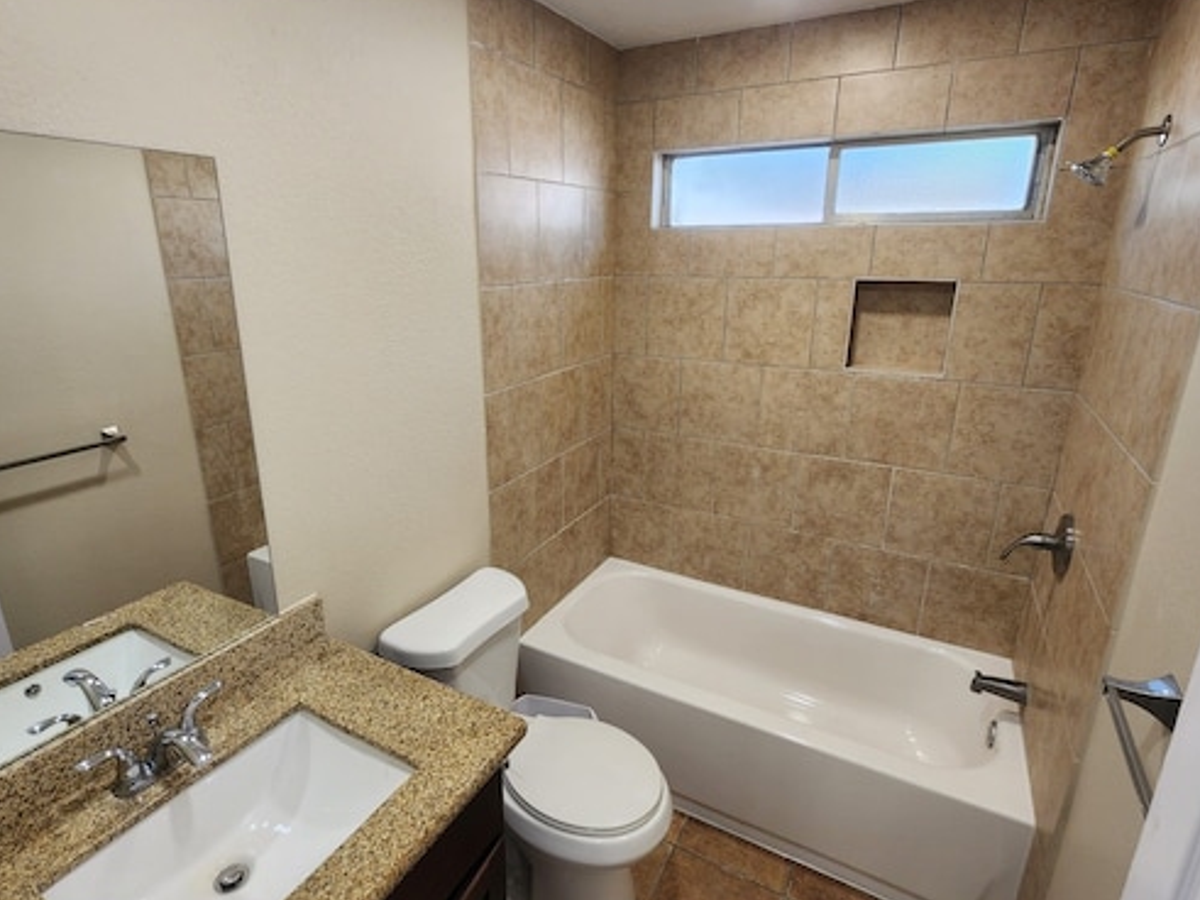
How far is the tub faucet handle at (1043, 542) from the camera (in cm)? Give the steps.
Opposite edges: (1001, 551), (1068, 571)
Actual span ≈ 18.2 cm
Span in pixels = sqrt((1068 - 1001)^2 + (571 - 551)^2) = 70 px
Focal length ≈ 640 px
Depth = focal length * actual span / span in pixels = 640 * 18.2 / 70 = 166.4 cm
